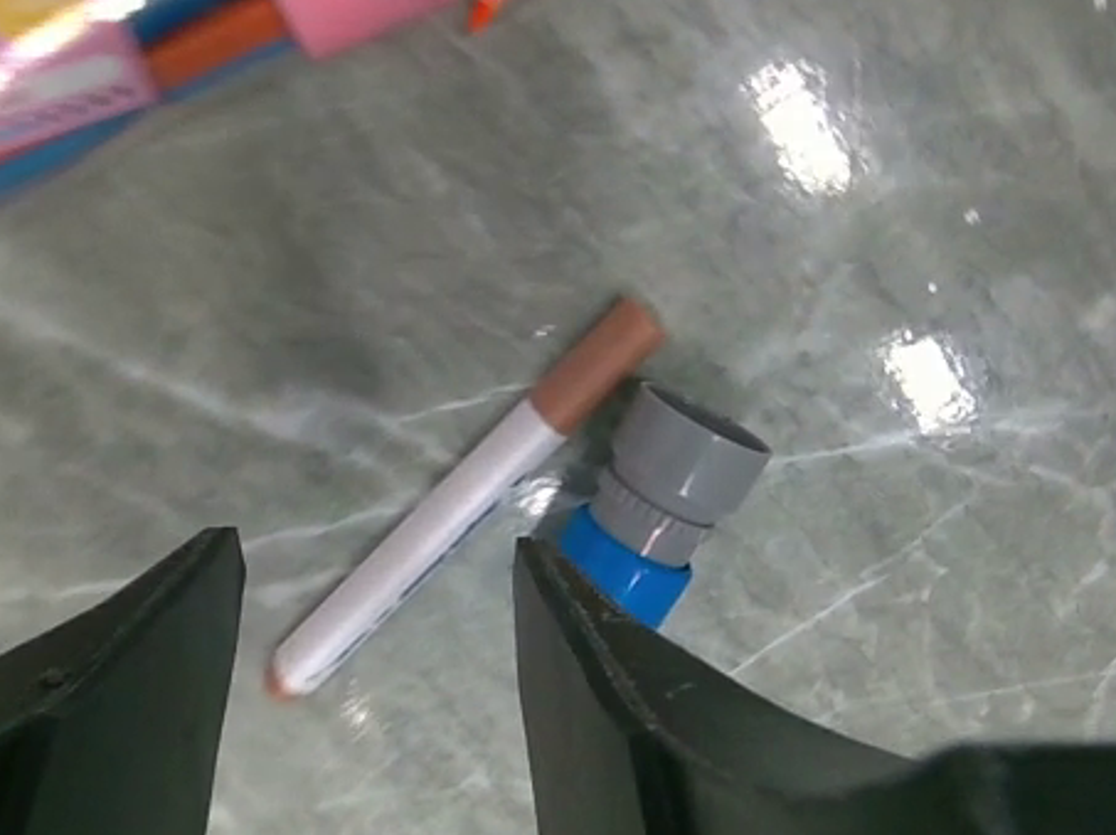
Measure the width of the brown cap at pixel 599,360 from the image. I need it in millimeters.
13 millimeters
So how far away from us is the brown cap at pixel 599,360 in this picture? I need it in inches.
7.9 inches
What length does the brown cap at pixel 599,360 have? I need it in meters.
0.030 meters
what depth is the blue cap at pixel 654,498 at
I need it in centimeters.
18.9 centimeters
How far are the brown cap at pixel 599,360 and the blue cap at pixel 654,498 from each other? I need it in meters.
0.031 meters
